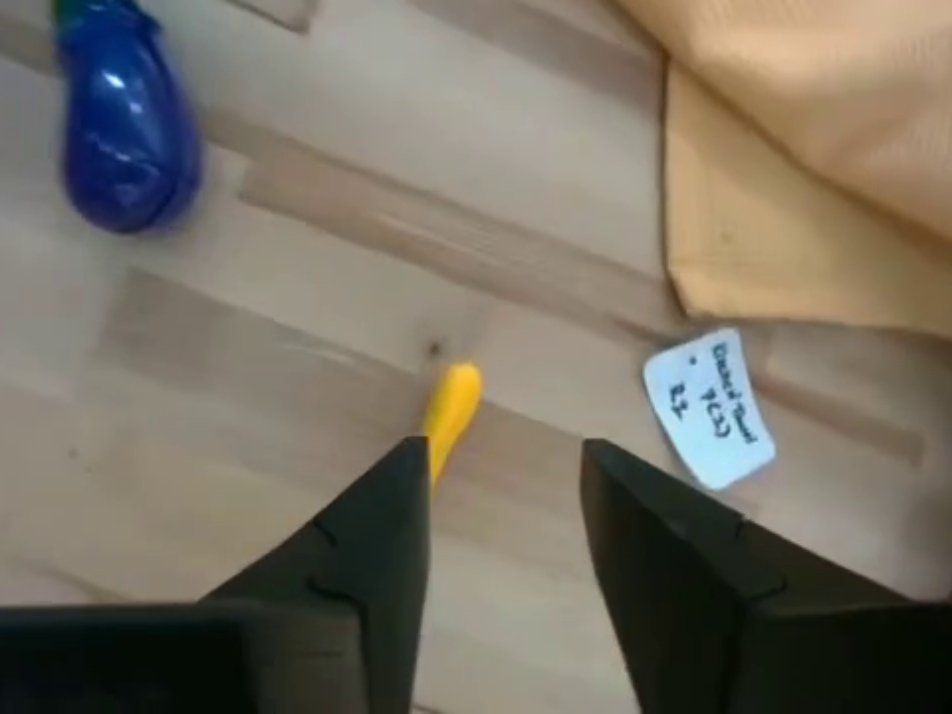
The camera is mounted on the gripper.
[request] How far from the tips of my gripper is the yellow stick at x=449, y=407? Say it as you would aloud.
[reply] Three inches.
